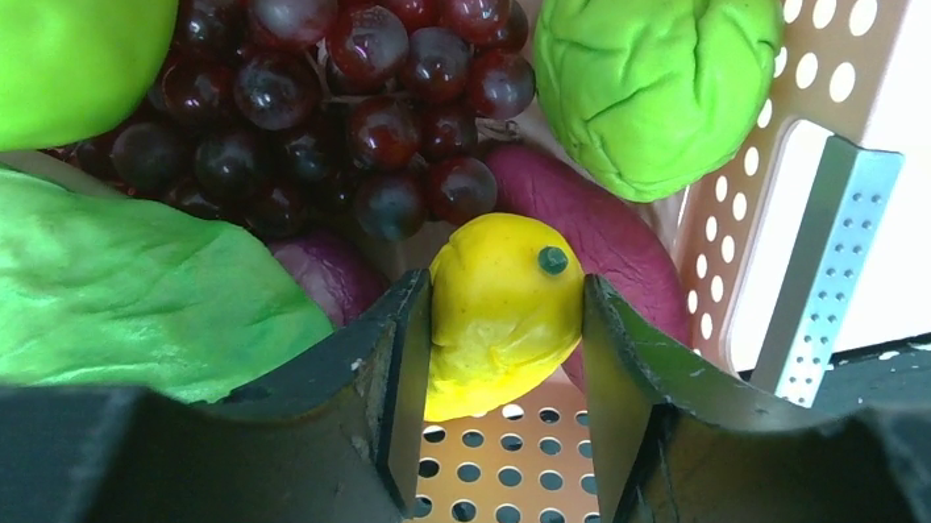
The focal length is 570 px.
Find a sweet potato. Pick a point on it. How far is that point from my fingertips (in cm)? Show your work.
Where the fingertips would meet: pixel (504, 290), depth ≈ 14.9 cm
Sweet potato: pixel (547, 192), depth ≈ 18.3 cm
Forward = object depth − fingertip depth = 18.3 − 14.9 = 3.4 cm
Right of the fingertips ≈ 1.4 cm
Down from the fingertips ≈ -2.7 cm
Distance = √(forward² + right² + down²) = √(3.4² + 1.4² + (-2.7)²) = 4.6 cm
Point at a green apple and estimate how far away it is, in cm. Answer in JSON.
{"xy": [660, 21], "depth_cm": 13.3}
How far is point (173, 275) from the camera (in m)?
0.120
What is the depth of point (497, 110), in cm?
16.6
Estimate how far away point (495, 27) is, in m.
0.157
